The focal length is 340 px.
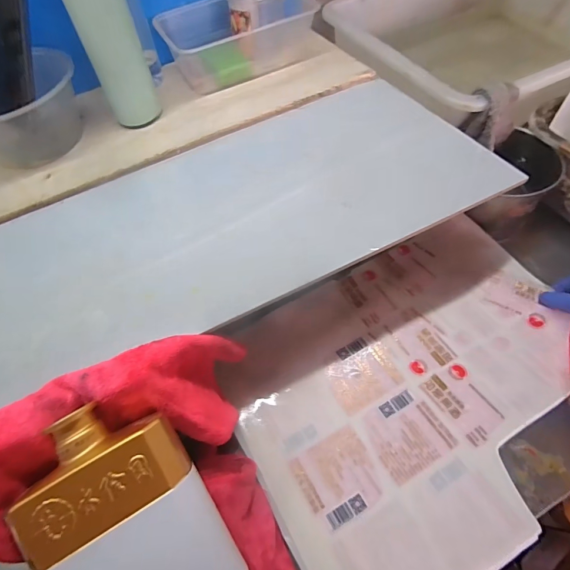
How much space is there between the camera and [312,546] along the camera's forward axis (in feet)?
1.01

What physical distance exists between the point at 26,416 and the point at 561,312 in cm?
52.8

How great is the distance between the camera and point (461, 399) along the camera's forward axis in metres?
0.38

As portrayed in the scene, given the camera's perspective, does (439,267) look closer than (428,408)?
No

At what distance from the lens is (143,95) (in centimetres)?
42.0

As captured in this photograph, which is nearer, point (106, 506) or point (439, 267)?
point (106, 506)

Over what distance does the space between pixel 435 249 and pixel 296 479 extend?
12.91 inches

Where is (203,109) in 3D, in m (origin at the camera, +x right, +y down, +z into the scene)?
(-0.116, -0.245, 0.469)

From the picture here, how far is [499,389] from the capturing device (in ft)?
1.28

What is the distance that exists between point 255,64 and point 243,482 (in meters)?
0.54

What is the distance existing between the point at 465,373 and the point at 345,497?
0.604 ft

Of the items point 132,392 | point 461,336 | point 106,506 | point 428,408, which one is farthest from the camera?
point 461,336

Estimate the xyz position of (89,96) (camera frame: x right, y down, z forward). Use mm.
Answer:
(-286, -274, 471)

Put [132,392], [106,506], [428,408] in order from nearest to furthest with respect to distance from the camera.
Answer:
[106,506] → [132,392] → [428,408]

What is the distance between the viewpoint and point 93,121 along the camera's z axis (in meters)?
0.45

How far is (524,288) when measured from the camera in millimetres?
440

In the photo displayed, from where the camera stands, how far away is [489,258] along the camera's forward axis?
0.46 meters

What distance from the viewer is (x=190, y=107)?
0.47 meters

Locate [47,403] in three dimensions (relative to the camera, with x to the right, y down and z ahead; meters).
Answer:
(-0.178, 0.089, 0.243)

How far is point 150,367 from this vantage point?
0.853 feet

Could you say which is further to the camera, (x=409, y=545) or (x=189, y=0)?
(x=189, y=0)

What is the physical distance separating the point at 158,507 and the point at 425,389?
28.6 centimetres

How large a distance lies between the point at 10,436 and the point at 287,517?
0.786ft
